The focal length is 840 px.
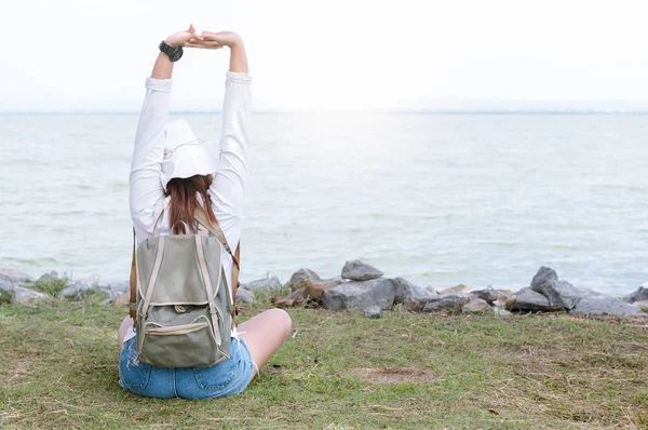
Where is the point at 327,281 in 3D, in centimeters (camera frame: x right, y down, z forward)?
(3, 55, 689)

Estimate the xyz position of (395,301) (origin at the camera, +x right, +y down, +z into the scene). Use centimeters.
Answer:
(56, 68, 653)

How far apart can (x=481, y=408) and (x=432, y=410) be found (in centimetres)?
24

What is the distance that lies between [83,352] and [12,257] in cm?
813

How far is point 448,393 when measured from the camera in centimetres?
414

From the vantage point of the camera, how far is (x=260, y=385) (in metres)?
4.21

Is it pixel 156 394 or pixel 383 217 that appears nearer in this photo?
pixel 156 394

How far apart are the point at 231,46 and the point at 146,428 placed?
1.71 metres

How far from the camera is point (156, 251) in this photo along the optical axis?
354 centimetres

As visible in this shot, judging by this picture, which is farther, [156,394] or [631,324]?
[631,324]

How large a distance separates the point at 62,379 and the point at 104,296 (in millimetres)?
2441

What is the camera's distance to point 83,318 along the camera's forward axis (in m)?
5.92

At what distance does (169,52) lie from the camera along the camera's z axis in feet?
12.1

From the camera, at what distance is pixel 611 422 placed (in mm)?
3846

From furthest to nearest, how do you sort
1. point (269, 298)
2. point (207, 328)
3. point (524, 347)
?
point (269, 298) → point (524, 347) → point (207, 328)

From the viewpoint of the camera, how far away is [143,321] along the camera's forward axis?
3.51 m

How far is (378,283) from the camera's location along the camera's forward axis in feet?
21.3

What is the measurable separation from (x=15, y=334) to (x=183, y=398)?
1886 mm

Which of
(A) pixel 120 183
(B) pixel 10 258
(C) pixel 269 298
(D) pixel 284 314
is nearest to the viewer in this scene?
(D) pixel 284 314

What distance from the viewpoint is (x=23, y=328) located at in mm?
5445

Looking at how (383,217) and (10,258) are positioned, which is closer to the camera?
(10,258)

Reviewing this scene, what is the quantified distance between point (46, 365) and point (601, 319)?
3777 mm

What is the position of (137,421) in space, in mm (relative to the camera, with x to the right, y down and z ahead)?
(-814, 904, 3664)
